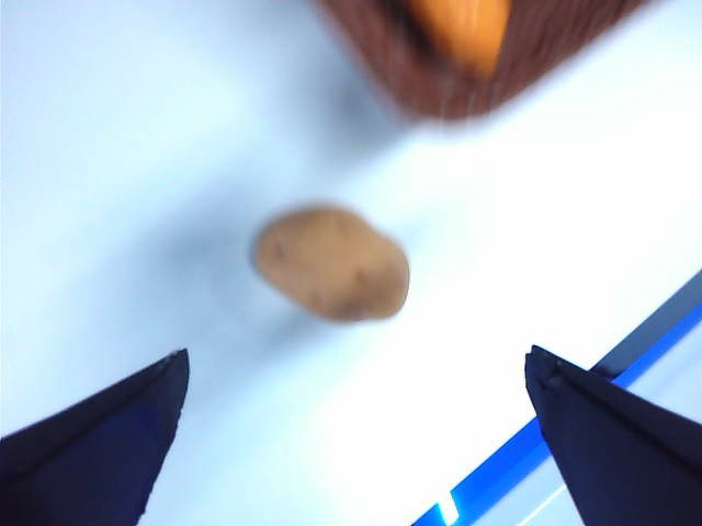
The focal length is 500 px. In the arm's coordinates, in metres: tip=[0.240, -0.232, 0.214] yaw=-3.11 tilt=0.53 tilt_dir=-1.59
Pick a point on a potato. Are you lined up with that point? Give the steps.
Potato: pixel (331, 264)
Where the gripper would land: (351, 355)
Error right in the picture ~ -0.011 m
Error up in the picture ~ 0.047 m
Picture right, in the arm's axes = (cos(yaw), sin(yaw)) = (cos(-3.11), sin(-3.11)) = (-1.000, -0.032)
Picture up, in the arm's axes = (-sin(yaw), cos(yaw)) = (0.032, -1.000)
Move = error right * picture right + error up * picture up = -0.011 * (-1.000, -0.032) + 0.047 * (0.032, -1.000) = (0.013, -0.047) m
Goal = tip + move = (0.240, -0.232) + (0.013, -0.047) = (0.253, -0.279) m
Length of the move = sqrt(0.013**2 + (-0.047)**2) = 0.049 m
Lined up (within 0.02 m)? 0.049 >= 0.02, so no
